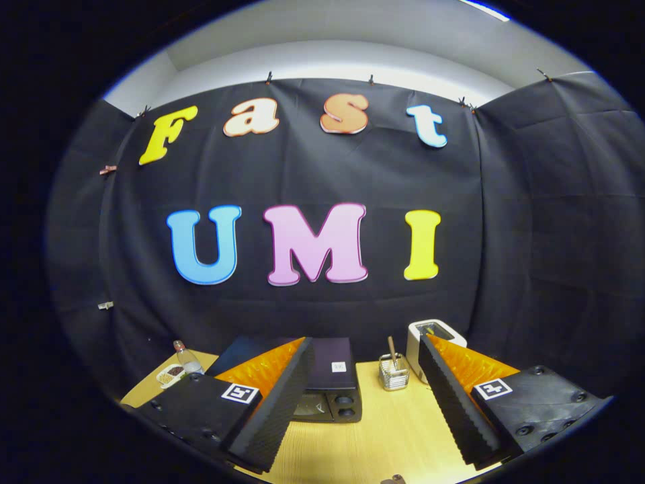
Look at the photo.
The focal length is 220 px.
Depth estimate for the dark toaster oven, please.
31.7 cm

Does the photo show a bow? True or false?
false

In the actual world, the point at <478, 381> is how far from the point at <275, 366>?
10.5 cm

